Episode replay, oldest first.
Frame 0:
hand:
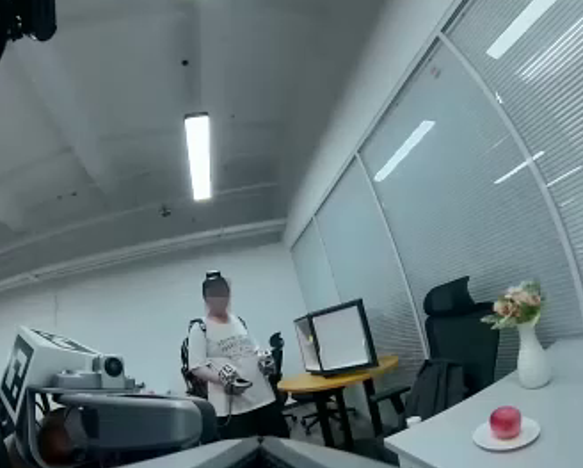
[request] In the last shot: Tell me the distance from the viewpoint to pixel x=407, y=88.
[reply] 1.79 meters
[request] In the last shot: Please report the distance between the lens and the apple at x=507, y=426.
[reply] 0.39 meters
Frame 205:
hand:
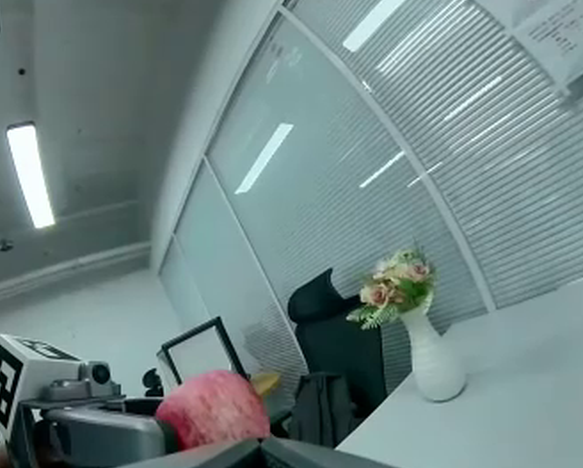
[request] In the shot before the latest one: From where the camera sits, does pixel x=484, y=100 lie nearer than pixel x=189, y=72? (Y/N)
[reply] Y
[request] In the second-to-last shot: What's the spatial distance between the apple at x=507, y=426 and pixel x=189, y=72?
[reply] 3.60 meters
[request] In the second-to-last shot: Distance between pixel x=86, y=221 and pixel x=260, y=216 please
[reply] 2.98 meters
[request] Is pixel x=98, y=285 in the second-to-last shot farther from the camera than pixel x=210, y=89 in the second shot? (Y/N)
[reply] Y
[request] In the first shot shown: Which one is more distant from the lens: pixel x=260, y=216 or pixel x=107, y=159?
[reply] pixel x=260, y=216
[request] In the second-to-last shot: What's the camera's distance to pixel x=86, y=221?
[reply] 3.88 meters
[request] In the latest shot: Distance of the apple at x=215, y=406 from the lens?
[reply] 0.13 meters
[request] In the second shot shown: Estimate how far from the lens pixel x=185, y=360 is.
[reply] 1.38 meters
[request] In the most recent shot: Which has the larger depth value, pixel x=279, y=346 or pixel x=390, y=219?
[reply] pixel x=279, y=346
